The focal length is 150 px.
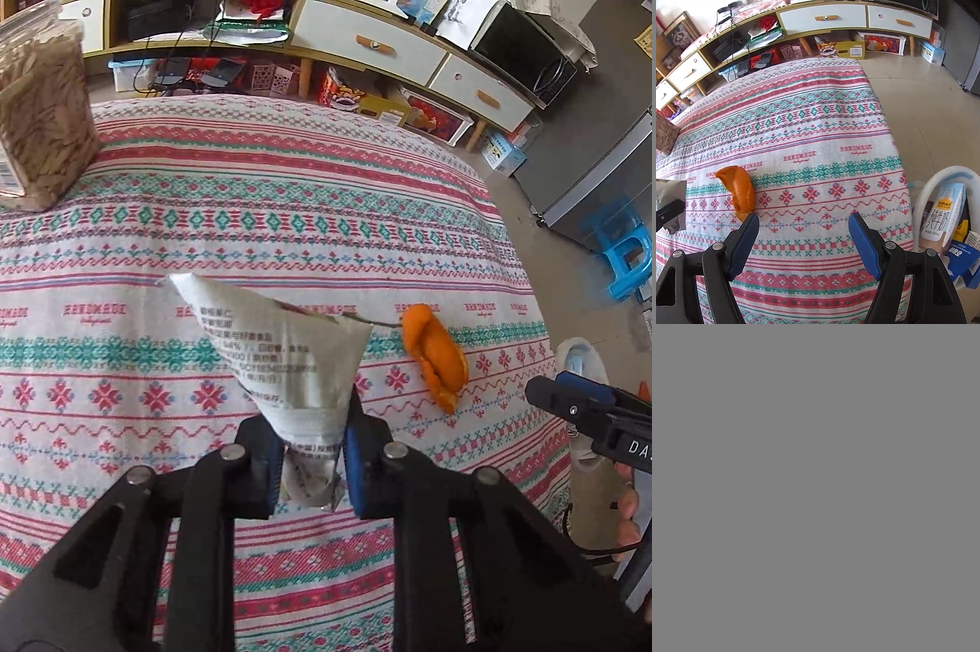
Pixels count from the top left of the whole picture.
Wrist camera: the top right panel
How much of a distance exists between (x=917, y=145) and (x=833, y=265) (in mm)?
557

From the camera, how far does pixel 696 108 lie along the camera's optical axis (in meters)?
0.286

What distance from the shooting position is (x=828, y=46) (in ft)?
2.280

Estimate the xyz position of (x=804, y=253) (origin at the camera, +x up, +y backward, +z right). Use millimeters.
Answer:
(-94, -138, -13)

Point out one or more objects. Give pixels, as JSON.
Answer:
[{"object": "white trash bin", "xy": [977, 179]}]

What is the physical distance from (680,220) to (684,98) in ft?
4.486

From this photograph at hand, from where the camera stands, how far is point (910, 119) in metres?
0.558

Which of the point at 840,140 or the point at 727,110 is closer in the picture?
the point at 840,140

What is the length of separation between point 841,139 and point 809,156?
0.046 m

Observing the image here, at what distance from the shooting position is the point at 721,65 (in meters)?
0.720

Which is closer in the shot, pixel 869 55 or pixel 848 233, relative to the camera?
pixel 848 233

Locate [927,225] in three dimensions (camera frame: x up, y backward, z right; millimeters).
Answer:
(-81, -159, 154)

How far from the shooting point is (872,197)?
15.6 cm

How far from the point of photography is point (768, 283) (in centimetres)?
12.5

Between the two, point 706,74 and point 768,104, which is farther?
point 706,74

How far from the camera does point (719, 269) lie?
47mm

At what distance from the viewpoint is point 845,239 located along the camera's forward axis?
0.140m

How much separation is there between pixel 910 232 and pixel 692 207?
1.032ft
